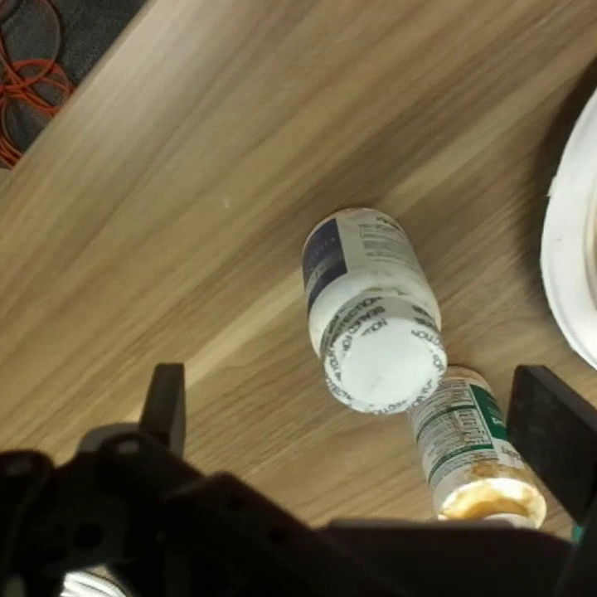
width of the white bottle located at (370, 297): 4.3 centimeters
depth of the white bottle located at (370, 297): 19.8 centimeters
